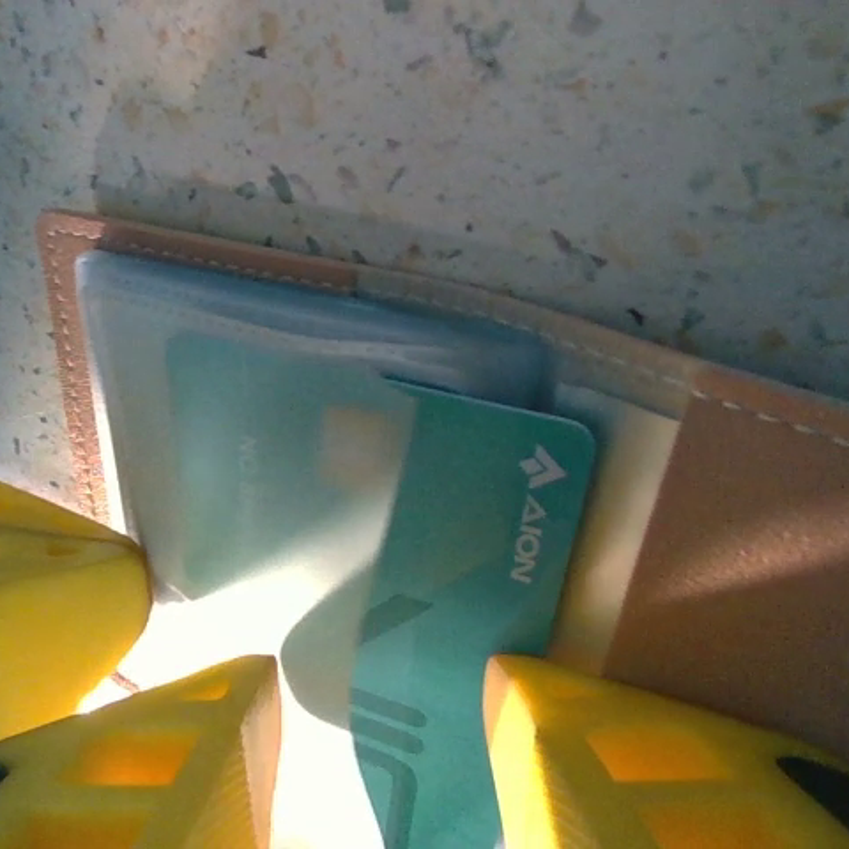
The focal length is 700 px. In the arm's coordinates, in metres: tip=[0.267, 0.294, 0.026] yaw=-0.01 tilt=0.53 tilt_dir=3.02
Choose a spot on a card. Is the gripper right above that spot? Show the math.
Card: at (489, 513)
Where the gripper would land: (404, 665)
Gap right in the picture ≈ 0.010 m
Gap up in the picture ≈ 0.026 m
Picture right, in the arm's axes = (cos(yaw), sin(yaw)) = (cos(-0.01), sin(-0.01)) = (1.000, -0.010)
Picture up, in the arm's axes = (-sin(yaw), cos(yaw)) = (0.010, 1.000)
Move = gap right × picture right + gap up × picture up = 0.010 × (1.000, -0.010) + 0.026 × (0.010, 1.000) = (0.010, 0.026) m
Target = tip + move = (0.267, 0.294) + (0.010, 0.026) = (0.277, 0.320) m
Distance to move = √(0.010² + 0.026²) = 0.028 m
Lined up (within 0.02 m)? 0.028 ≥ 0.02, so no
